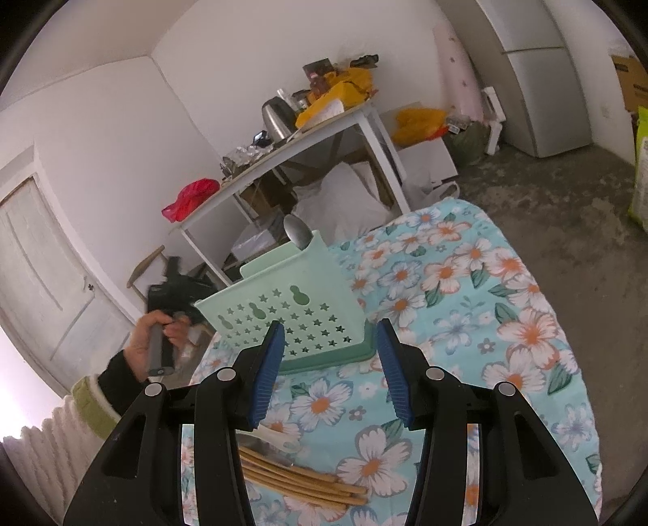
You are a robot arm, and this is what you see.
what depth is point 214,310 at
The depth is 10.5 in.
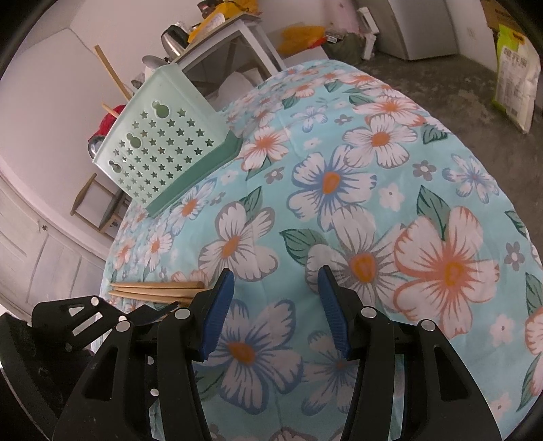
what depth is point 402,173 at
The depth is 4.6 in.
